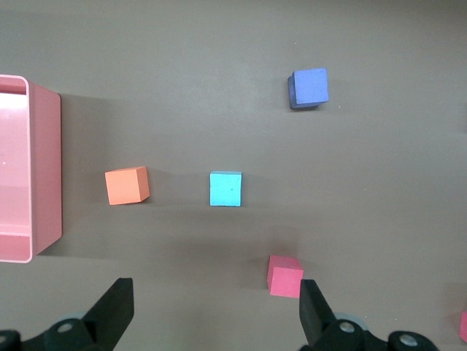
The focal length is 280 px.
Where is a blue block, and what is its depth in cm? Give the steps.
Location: (226, 183)
Edges: (225, 171), (225, 205)
Size in the image = 205 - 171 = 34 px
Physical size ≈ 6.5 cm
Depth = focal length × physical size / size in the image = 280 × 6.5 / 34 = 53.5 cm
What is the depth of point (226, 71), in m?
0.56
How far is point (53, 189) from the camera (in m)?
0.56
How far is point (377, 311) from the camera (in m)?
0.63
